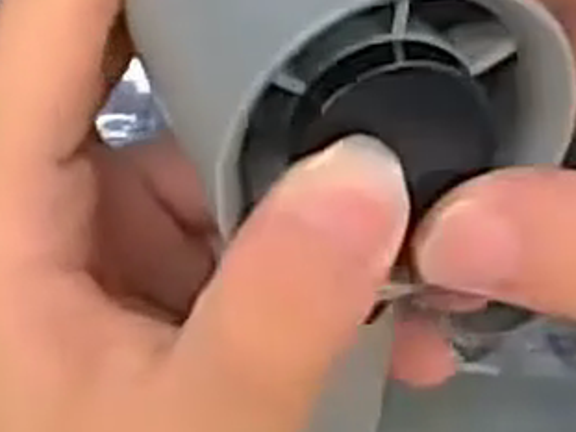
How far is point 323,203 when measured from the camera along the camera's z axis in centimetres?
20.2

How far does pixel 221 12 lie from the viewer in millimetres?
222

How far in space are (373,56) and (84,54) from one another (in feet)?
0.171

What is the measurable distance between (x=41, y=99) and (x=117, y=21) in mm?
20

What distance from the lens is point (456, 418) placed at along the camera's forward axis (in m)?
0.359

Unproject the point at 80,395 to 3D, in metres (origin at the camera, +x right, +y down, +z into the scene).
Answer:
(-0.033, 0.028, 0.226)

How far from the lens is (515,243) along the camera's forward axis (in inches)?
8.36

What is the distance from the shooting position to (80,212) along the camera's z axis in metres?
0.230

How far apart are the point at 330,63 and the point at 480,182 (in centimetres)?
2.9

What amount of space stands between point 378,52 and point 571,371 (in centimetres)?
17.2

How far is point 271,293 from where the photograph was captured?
20.0 cm

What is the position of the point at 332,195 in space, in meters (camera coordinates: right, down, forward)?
(0.006, -0.003, 0.202)

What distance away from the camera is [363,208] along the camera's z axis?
0.203 m

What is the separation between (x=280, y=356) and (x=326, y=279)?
0.042 ft

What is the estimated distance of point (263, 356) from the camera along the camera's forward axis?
0.662 ft

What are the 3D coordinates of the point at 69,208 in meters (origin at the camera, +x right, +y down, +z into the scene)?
(-0.035, -0.001, 0.229)

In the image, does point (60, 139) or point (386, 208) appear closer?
point (386, 208)

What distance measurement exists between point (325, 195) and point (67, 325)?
5.1cm

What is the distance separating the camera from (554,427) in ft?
1.172
